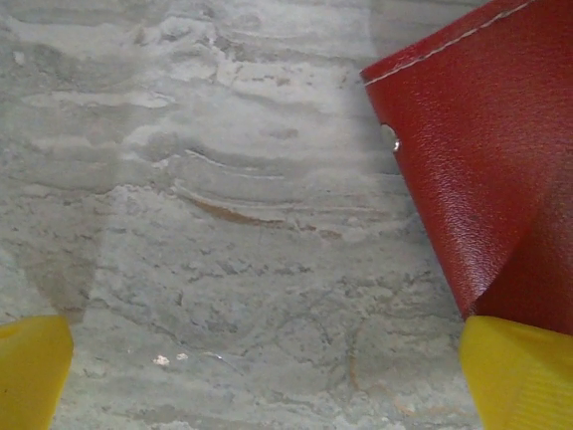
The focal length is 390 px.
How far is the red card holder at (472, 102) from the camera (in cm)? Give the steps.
Physical size ≈ 6.7 cm
Edges: (467, 15), (467, 317)
Size in the image = 317 - 15 = 302 px
Depth = focal length · physical size / size in the image = 390 · 6.7 / 302 = 8.7 cm
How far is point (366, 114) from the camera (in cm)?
9.5
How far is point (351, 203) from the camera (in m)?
0.098
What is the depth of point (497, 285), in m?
0.086
